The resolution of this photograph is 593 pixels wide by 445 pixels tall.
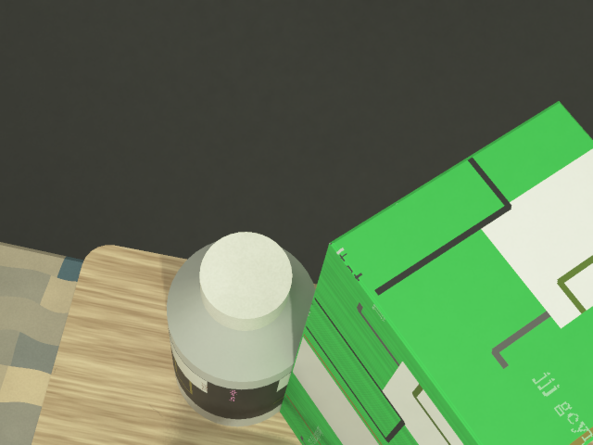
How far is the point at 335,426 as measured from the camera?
333mm

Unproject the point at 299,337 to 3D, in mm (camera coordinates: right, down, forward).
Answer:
(1, 40, 338)

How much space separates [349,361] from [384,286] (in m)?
0.05

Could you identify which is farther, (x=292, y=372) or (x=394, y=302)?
(x=292, y=372)

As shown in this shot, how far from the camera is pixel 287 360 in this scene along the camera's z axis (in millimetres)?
337

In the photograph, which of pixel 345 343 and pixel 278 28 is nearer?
pixel 345 343

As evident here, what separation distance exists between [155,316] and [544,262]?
0.732 feet

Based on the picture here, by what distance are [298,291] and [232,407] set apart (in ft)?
0.21

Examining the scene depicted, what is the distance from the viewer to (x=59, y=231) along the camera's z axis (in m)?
1.15

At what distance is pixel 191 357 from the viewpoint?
33.6cm

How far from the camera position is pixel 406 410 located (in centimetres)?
25.2

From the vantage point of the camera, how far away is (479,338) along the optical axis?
0.23 m

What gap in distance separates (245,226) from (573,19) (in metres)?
0.54

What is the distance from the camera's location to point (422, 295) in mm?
231

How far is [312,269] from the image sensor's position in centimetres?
115.2

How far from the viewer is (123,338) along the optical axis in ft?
1.37

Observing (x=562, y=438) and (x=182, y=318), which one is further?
(x=182, y=318)

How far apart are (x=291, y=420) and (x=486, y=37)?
3.275ft

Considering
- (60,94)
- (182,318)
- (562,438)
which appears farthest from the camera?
(60,94)

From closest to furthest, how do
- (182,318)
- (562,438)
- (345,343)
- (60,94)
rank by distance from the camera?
(562,438)
(345,343)
(182,318)
(60,94)

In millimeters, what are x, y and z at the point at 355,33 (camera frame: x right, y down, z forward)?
(78, -250, 1289)

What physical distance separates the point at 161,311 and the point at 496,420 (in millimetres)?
227

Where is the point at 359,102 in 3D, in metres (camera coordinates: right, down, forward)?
(0.080, -0.154, 1.248)
